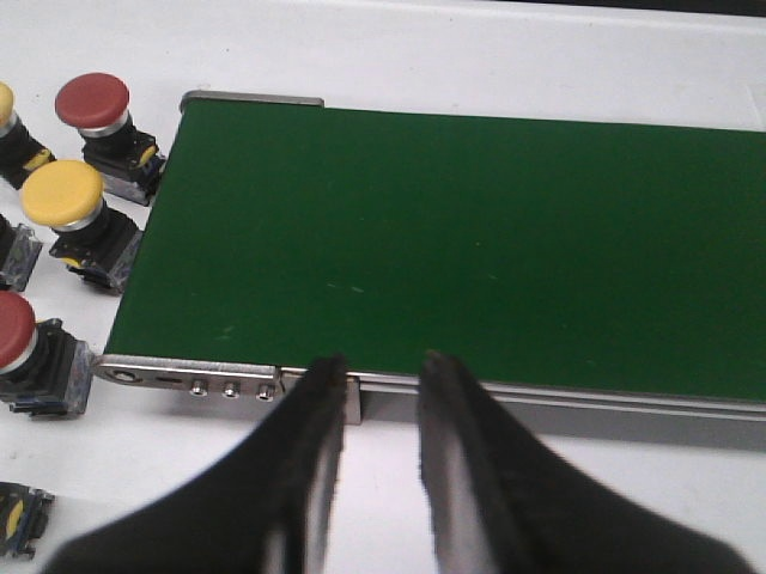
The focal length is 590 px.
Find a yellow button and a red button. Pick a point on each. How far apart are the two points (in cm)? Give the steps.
Yellow button: pixel (62, 191), depth ~ 28.7 cm
Red button: pixel (91, 102), depth ~ 31.6 cm
Offset in the image plane ~ 5.1 cm
Depth offset = 31.6 - 28.7 = 2.9 cm
Total distance = sqrt(offset in the image plane**2 + depth offset**2) = sqrt(5.1**2 + 2.9**2) = 5.9 cm
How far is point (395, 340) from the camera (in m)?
0.257
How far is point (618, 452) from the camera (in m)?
0.305
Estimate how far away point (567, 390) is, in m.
0.248
